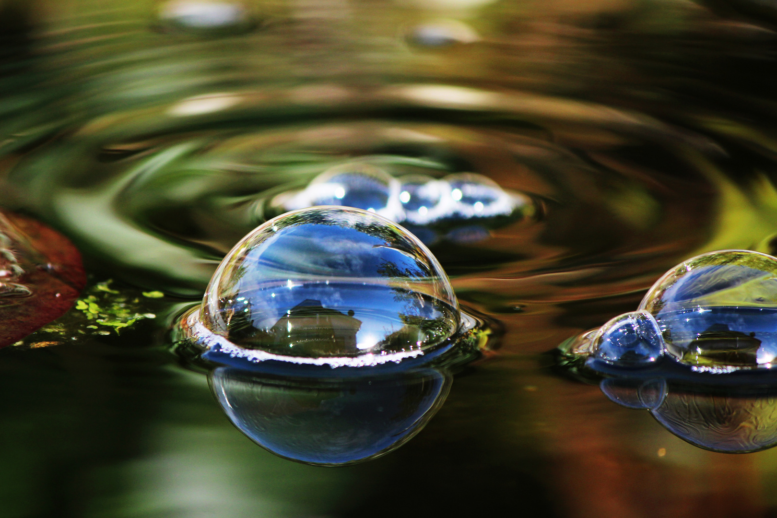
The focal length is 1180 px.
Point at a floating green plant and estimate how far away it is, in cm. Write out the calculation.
Location: (98, 314)
Opposite edges: (14, 344), (161, 293)
Span in pixels = sqrt((161 - 14)**2 + (344 - 293)**2) = 156 px
True span ~ 2.1 cm
Depth = focal length * true span / span in pixels = 1180 * 2.1 / 156 = 15.9 cm
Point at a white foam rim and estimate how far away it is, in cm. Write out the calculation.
Location: (257, 355)
Opposite edges: (187, 336), (467, 322)
Span in pixels = sqrt((467 - 187)**2 + (336 - 322)**2) = 280 px
True span ~ 3.4 cm
Depth = focal length * true span / span in pixels = 1180 * 3.4 / 280 = 14.3 cm
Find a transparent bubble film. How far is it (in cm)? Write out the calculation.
Location: (327, 292)
Opposite edges: (204, 299), (451, 289)
Span in pixels = sqrt((451 - 204)**2 + (299 - 289)**2) = 247 px
True span ~ 3.0 cm
Depth = focal length * true span / span in pixels = 1180 * 3.0 / 247 = 14.3 cm
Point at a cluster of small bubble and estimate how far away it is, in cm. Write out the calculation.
Location: (408, 195)
Opposite edges: (284, 199), (527, 202)
Span in pixels = sqrt((527 - 284)**2 + (202 - 199)**2) = 243 px
True span ~ 4.1 cm
Depth = focal length * true span / span in pixels = 1180 * 4.1 / 243 = 19.9 cm
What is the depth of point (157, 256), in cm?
17.3
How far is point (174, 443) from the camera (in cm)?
12.9
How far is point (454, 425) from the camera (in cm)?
13.3
